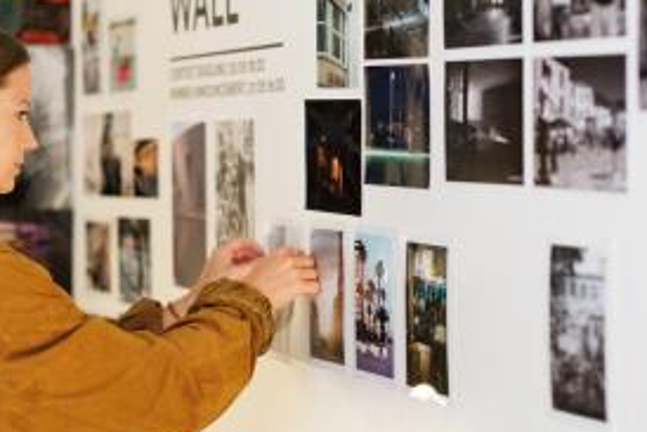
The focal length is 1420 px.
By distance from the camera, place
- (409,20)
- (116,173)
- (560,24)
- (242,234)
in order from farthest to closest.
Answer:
(116,173)
(242,234)
(409,20)
(560,24)

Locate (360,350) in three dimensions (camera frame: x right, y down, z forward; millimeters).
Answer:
(64, 232, 2466)

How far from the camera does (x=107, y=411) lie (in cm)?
216

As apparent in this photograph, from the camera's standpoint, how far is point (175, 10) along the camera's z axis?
3.18 m

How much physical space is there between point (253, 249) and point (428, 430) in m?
0.56

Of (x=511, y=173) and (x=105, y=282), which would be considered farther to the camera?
(x=105, y=282)

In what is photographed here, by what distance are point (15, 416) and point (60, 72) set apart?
1.78 metres

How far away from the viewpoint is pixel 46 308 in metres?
2.15

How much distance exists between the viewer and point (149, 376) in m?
2.18

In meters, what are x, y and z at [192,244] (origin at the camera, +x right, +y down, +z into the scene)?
(-0.28, 0.06, 3.13)

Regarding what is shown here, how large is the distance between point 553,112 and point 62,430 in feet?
2.82

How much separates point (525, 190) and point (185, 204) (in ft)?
4.26

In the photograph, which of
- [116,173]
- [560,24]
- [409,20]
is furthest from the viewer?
[116,173]

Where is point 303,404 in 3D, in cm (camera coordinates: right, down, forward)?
(-4, 36, 272)

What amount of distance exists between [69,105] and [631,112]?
7.35ft

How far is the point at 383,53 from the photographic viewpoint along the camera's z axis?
7.59ft

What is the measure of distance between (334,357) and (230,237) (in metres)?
0.47

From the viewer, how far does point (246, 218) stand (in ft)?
9.37

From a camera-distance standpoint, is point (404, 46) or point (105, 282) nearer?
point (404, 46)

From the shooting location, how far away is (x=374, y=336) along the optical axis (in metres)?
2.41

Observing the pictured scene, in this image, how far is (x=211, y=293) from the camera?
8.00 ft

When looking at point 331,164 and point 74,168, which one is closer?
point 331,164

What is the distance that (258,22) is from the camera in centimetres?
276
